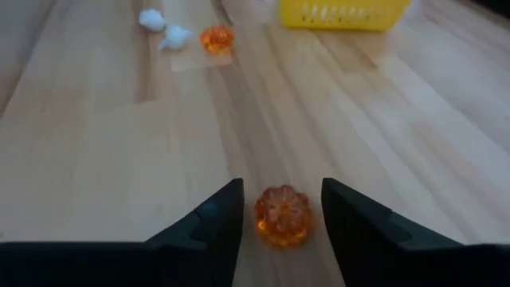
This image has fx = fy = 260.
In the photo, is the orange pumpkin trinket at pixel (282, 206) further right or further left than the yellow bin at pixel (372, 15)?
left
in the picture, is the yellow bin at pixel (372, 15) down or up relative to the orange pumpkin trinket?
up
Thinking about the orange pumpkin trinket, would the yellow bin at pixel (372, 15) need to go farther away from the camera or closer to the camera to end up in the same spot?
closer
